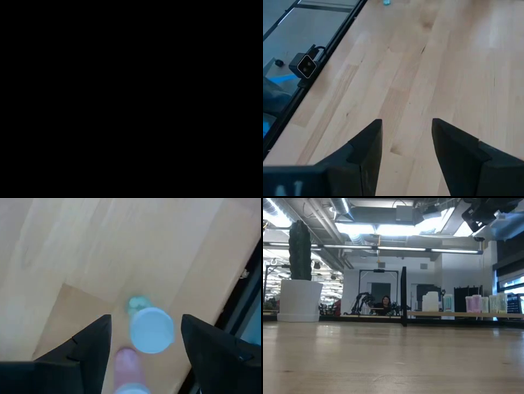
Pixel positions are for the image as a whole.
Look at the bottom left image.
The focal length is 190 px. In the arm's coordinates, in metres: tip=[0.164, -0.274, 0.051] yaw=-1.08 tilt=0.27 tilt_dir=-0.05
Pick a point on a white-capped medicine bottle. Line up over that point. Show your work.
White-capped medicine bottle: at (151, 330)
Going straight down, the gripper lands at: (144, 323)
Gap right in the image ≈ 0.004 m
Gap up in the image ≈ -0.005 m
Image right, in the arm's axes = (cos(yaw), sin(yaw)) = (cos(-1.08), sin(-1.08)) = (0.471, -0.882)
Image up, in the arm's axes = (-sin(yaw), cos(yaw)) = (0.882, 0.471)
Move = gap right × image right + gap up × image up = 0.004 × (0.471, -0.882) + (-0.005) × (0.882, 0.471) = (-0.003, -0.006) m
New position = tip + move = (0.164, -0.274) + (-0.003, -0.006) = (0.161, -0.280) m
Length of the move = √((-0.003)² + (-0.006)²) = 0.007 m
Lined up before moving (within 0.02 m)? 0.007 < 0.02, so yes
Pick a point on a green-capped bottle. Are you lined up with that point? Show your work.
Green-capped bottle: at (137, 303)
Going straight down, the gripper lands at: (144, 323)
Gap right in the image ≈ 0.006 m, after correcting for the viewing angle (in raw pixels, the point is left of the landing spot)
Gap up in the image ≈ 0.001 m
Image right, in the arm's axes = (cos(yaw), sin(yaw)) = (cos(-1.08), sin(-1.08)) = (0.471, -0.882)
Image up, in the arm's axes = (-sin(yaw), cos(yaw)) = (0.882, 0.471)
Move = gap right × image right + gap up × image up = 0.006 × (0.471, -0.882) + 0.001 × (0.882, 0.471) = (0.004, -0.005) m
New position = tip + move = (0.164, -0.274) + (0.004, -0.005) = (0.168, -0.279) m
Length of the move = √(0.004² + (-0.005)²) = 0.006 m
Lined up (within 0.02 m)? 0.006 < 0.02, so yes
